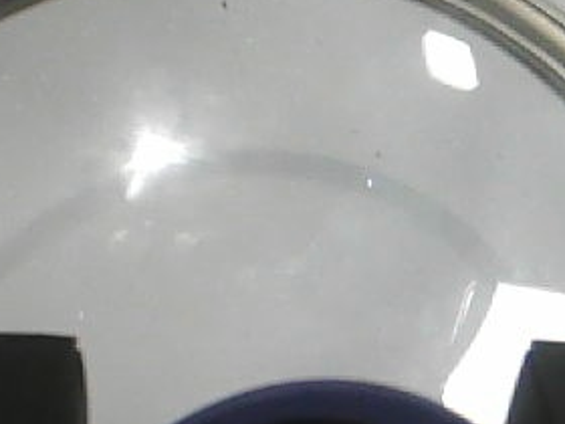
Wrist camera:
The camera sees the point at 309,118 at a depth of 8.8 in.
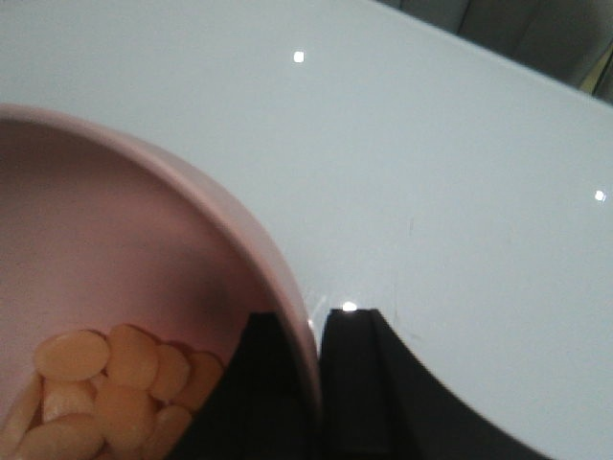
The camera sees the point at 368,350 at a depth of 3.9 in.
